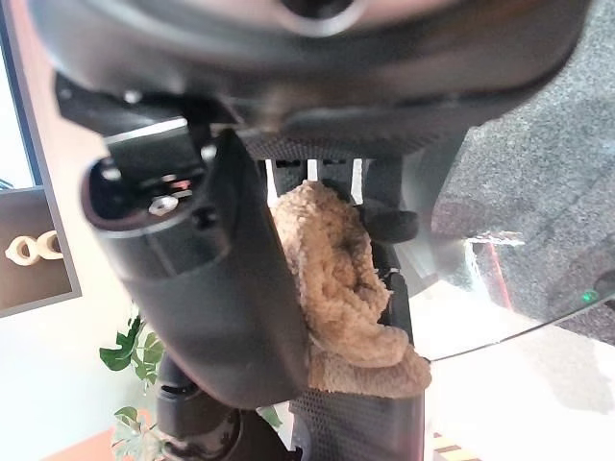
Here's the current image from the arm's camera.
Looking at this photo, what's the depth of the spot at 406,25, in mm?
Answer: 41 millimeters.
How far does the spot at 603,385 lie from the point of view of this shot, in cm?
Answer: 51.6 centimeters.
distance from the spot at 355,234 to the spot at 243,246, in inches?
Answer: 2.7 inches.
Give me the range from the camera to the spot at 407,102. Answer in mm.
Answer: 53 millimeters.
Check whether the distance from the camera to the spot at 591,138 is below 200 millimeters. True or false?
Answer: False.
